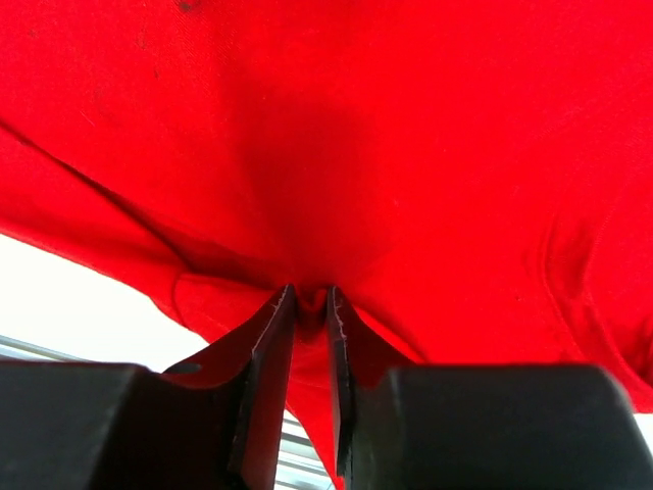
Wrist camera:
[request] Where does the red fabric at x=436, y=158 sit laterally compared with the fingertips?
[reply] right by 0.05 m
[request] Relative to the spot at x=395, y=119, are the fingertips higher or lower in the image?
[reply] lower
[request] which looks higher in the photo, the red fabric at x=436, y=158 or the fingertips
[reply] the red fabric at x=436, y=158
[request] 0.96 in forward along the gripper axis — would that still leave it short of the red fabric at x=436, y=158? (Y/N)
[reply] Y
